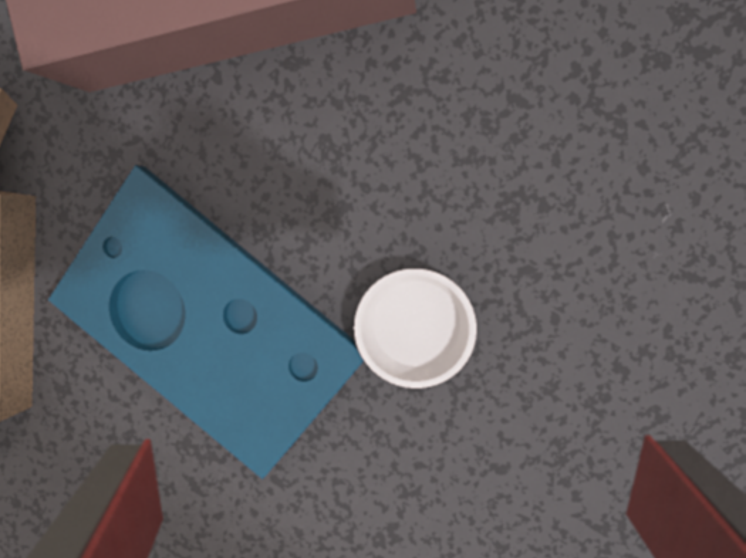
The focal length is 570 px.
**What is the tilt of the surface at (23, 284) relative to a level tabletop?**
90°.

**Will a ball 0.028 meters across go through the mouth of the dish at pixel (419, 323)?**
Yes.

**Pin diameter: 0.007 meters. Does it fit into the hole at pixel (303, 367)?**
Yes.

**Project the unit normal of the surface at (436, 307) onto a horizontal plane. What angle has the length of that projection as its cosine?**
90°.

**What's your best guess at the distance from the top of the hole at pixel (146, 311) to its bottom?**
0.007 meters.

